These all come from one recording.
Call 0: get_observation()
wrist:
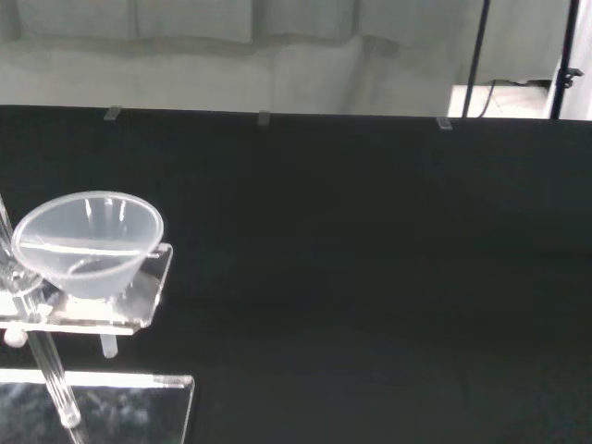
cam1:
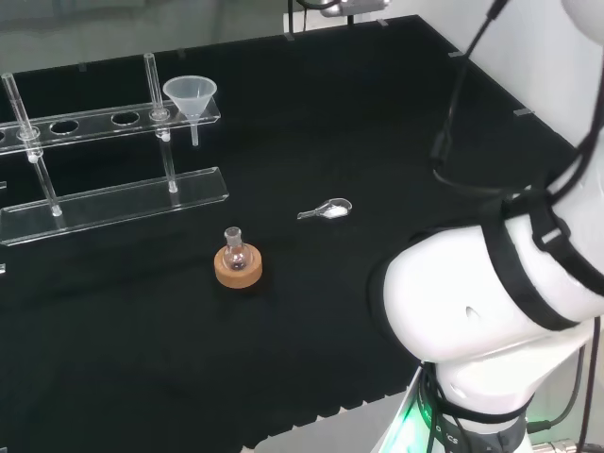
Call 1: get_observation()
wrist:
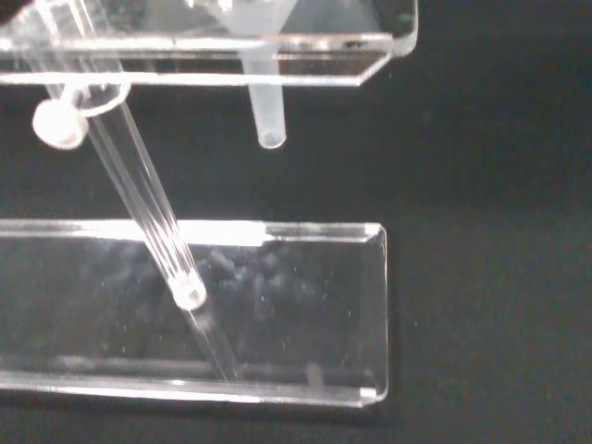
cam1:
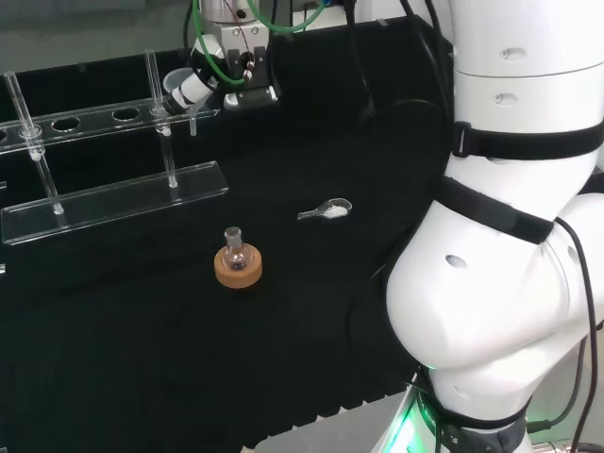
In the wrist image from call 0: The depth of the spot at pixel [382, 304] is 24.4 inches.
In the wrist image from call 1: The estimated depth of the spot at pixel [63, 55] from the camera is 4.9 inches.
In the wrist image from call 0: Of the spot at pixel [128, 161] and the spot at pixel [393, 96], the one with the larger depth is the spot at pixel [393, 96].
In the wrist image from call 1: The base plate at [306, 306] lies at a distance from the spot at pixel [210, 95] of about 7.0 inches.
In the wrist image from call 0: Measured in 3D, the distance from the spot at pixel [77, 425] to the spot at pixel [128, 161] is 17.0 inches.
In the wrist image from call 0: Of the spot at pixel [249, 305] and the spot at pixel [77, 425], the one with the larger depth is the spot at pixel [249, 305].
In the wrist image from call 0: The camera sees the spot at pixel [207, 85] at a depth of 49.8 inches.
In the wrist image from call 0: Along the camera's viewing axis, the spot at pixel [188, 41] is 47.4 inches out.
